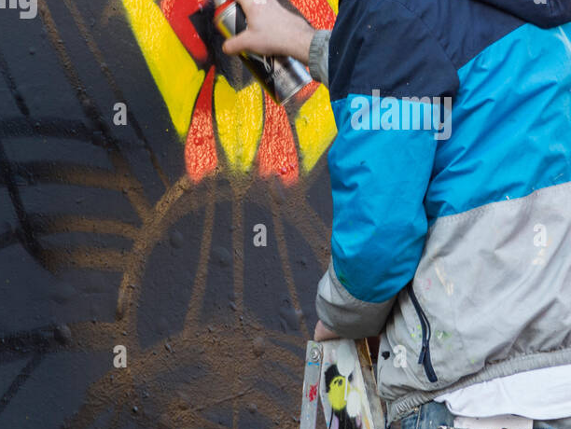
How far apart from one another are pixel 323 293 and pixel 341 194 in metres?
0.25

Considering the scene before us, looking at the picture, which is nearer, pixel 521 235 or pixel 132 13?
pixel 521 235

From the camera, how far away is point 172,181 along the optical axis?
12.0 ft

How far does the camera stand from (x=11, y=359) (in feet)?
11.7

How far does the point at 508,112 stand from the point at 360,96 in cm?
26

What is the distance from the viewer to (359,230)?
2.25 metres

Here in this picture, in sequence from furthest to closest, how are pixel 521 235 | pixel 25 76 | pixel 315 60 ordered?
1. pixel 25 76
2. pixel 315 60
3. pixel 521 235

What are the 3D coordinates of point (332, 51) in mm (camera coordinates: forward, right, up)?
(2382, 87, 302)

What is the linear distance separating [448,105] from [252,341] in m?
1.67

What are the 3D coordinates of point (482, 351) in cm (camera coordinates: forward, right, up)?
(222, 34, -24)

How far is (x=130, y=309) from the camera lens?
3646 millimetres

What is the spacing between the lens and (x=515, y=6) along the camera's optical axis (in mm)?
2244

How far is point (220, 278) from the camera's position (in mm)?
3711

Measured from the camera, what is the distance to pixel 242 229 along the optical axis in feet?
12.2

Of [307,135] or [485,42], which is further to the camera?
[307,135]

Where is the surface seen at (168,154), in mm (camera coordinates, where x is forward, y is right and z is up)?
(3636, -325, 169)

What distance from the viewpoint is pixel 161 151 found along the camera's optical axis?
11.9 feet

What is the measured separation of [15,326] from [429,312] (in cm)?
161

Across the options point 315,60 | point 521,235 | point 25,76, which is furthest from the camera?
point 25,76

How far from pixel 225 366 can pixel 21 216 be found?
2.33ft

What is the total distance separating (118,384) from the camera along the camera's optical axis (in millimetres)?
3650

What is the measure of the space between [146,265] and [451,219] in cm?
157
